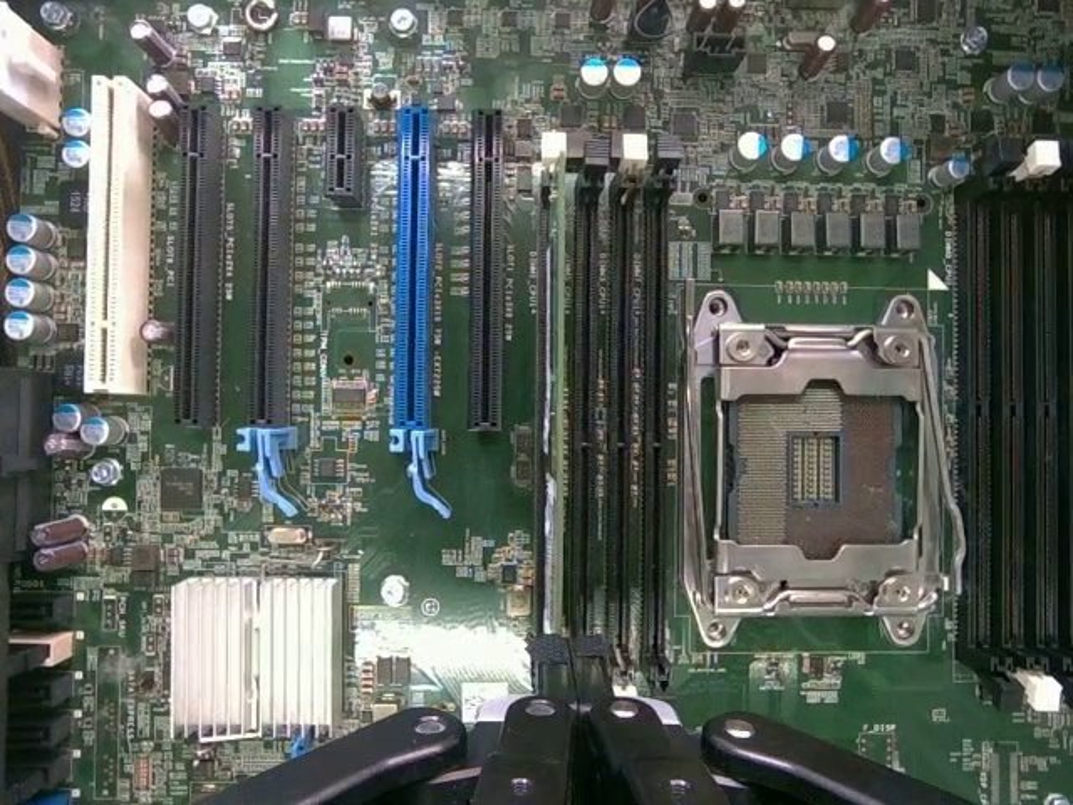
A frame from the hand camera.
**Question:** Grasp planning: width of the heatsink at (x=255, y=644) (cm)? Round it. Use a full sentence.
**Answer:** To fit around the heatsink at (x=255, y=644), the fingers should spread 4cm.

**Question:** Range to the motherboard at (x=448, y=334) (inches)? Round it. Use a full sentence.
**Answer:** The motherboard at (x=448, y=334) lies at roughly 8in from the camera.

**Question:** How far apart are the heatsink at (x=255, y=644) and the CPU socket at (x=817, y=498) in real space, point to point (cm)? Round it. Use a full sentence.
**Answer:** Taking depth into account, the heatsink at (x=255, y=644) and the CPU socket at (x=817, y=498) are 16cm apart.

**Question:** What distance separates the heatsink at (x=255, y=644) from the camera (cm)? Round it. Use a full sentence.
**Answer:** From where the picture was taken, the heatsink at (x=255, y=644) is about 18cm away.

